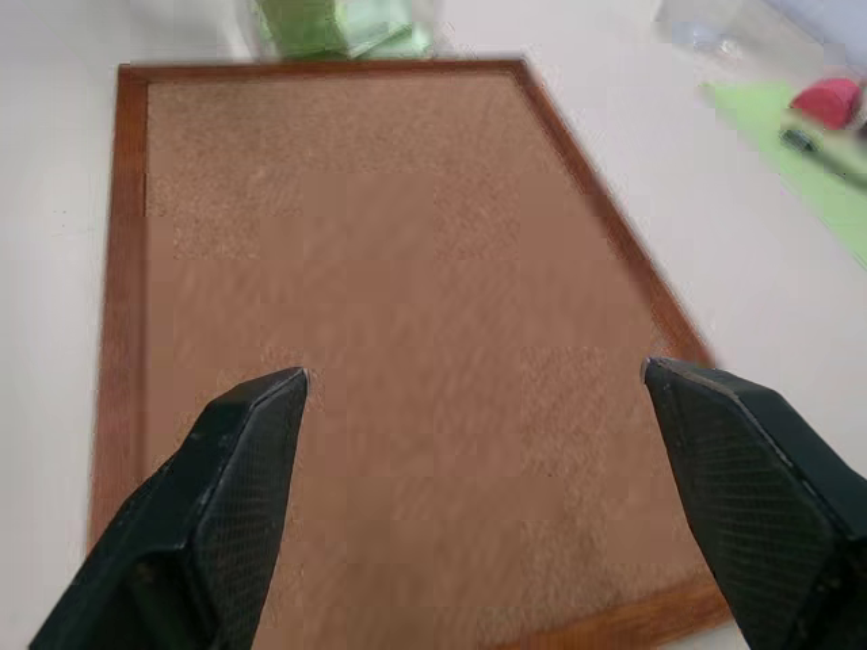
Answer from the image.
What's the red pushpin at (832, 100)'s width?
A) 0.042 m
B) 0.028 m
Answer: A
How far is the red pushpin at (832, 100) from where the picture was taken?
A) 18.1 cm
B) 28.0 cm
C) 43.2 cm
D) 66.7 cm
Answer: C
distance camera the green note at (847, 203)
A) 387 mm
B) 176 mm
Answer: A
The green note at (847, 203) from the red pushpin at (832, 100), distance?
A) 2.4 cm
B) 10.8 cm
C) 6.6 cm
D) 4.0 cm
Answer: B
